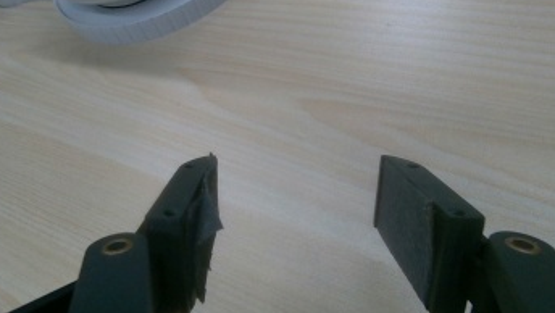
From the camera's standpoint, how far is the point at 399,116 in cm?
17.5

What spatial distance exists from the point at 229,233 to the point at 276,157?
4.4 cm

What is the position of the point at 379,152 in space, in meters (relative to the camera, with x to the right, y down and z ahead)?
(0.048, -0.002, 0.167)

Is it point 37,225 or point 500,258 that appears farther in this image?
point 37,225

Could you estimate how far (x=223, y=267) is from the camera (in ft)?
0.50

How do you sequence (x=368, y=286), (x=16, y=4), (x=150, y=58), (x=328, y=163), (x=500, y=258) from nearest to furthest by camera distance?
1. (x=500, y=258)
2. (x=368, y=286)
3. (x=328, y=163)
4. (x=150, y=58)
5. (x=16, y=4)

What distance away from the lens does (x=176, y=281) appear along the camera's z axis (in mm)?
71

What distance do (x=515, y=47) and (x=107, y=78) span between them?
239 millimetres

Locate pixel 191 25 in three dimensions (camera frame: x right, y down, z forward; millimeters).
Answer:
(-59, -90, 238)

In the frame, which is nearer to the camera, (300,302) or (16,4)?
(300,302)

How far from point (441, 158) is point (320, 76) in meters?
0.08

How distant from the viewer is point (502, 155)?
0.16 meters

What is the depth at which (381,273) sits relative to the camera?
141 mm

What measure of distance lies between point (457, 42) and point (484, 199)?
0.298ft

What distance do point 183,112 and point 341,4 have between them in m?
0.12

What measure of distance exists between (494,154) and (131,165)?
178 mm

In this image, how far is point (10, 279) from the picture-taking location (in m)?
0.17

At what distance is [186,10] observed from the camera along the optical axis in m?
0.23

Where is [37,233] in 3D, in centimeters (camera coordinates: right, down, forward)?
(-12.5, 4.0, 17.7)

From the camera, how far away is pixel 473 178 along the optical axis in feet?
0.51

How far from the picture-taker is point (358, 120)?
178mm

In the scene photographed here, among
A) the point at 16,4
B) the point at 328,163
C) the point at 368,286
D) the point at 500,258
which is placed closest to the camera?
the point at 500,258

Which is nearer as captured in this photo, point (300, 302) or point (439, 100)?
point (300, 302)
